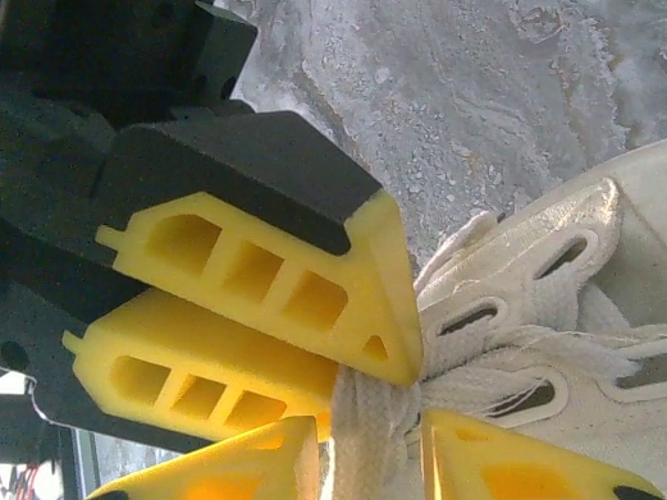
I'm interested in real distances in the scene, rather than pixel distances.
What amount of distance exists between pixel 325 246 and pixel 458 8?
0.226 m

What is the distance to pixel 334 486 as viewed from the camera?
108 mm

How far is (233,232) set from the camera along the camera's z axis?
3.24 inches

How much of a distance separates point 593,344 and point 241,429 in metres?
0.081

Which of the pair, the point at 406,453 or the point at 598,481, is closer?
the point at 598,481

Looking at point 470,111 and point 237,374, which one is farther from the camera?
point 470,111

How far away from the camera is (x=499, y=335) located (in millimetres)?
126

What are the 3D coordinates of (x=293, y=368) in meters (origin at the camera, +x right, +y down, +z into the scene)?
(-0.008, 0.024, 0.103)

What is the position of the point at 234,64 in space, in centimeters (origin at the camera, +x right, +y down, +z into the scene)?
(-2.4, -4.6, 12.5)

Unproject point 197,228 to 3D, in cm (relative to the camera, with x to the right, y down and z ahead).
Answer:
(-2.4, -0.4, 9.0)

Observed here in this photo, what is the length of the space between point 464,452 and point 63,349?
0.241 ft

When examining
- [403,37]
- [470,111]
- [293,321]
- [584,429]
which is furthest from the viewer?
[403,37]

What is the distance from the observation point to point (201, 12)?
0.107 meters

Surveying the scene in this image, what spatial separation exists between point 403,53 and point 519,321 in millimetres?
199

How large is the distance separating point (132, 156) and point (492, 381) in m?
0.095

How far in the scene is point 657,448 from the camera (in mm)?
106

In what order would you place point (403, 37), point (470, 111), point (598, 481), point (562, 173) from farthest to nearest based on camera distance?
point (403, 37) → point (470, 111) → point (562, 173) → point (598, 481)

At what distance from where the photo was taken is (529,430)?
0.383ft

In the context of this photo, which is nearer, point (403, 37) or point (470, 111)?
point (470, 111)

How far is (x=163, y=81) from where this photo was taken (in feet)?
0.360

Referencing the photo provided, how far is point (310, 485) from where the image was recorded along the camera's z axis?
0.086m

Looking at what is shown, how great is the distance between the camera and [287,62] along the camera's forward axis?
1.201ft

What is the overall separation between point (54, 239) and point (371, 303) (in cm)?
5.4
